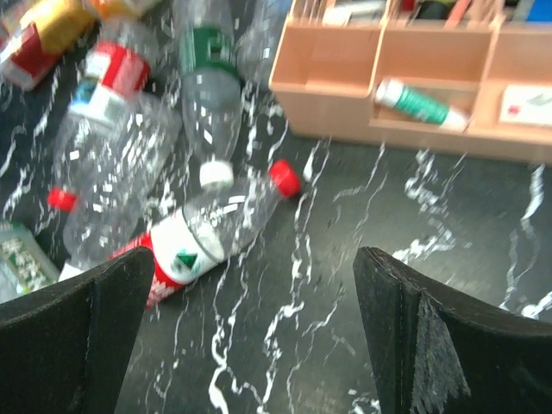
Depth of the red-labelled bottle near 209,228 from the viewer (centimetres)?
32.3 cm
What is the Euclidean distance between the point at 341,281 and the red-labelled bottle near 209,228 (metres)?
0.128 m
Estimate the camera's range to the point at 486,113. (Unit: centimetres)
30.9 cm
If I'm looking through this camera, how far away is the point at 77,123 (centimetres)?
39.5 cm
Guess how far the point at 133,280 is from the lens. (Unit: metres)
0.128 m
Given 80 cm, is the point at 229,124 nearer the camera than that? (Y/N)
Y
